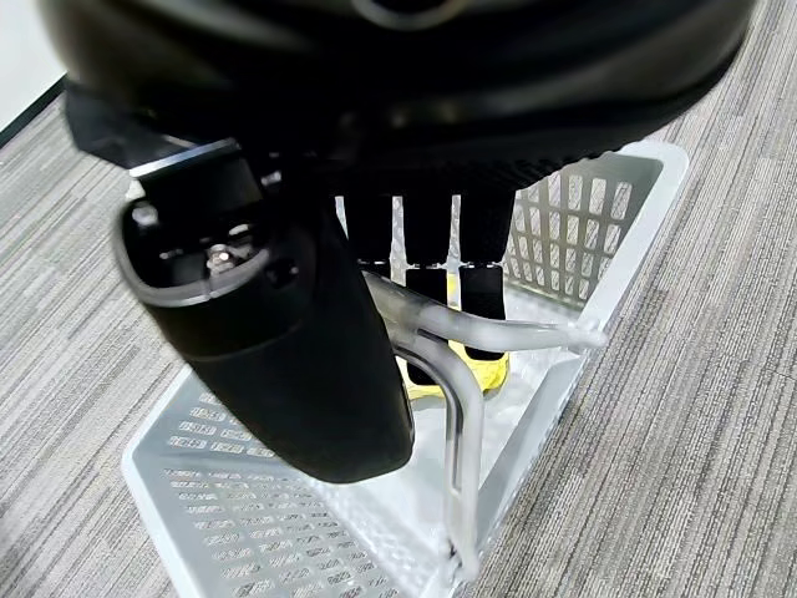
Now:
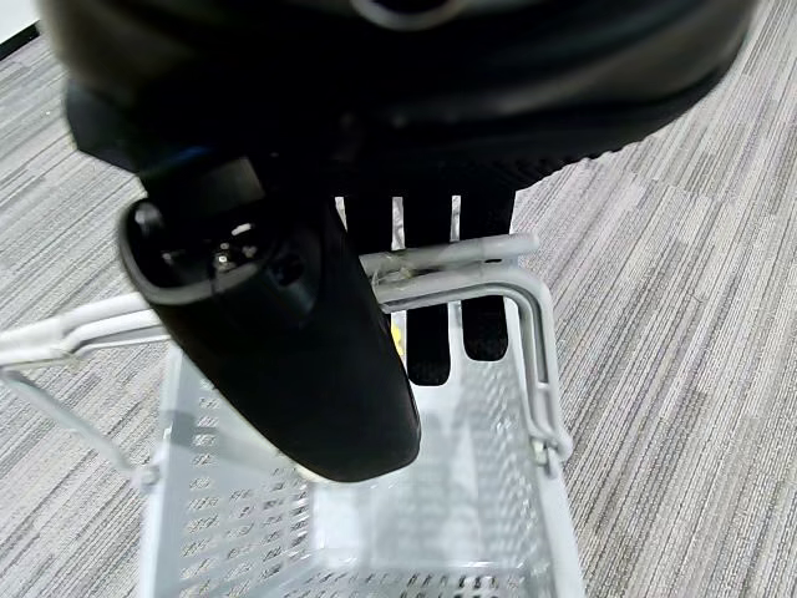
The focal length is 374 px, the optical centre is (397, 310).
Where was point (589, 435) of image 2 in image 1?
hidden
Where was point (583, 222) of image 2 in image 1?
hidden
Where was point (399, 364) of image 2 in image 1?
on the gripper
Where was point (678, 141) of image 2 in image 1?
hidden
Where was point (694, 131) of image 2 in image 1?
hidden
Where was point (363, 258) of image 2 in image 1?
on the gripper
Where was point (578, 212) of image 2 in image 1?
hidden
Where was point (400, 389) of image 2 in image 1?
on the gripper
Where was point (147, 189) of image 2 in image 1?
on the gripper
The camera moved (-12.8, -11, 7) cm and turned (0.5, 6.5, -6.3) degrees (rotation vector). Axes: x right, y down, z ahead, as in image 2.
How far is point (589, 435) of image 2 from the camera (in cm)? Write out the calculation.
Same point in image 1: hidden, so can't triangulate
Depth by eye ≈ 56.2 cm
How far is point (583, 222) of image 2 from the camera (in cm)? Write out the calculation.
Same point in image 1: hidden, so can't triangulate
Depth by eye ≈ 76.2 cm
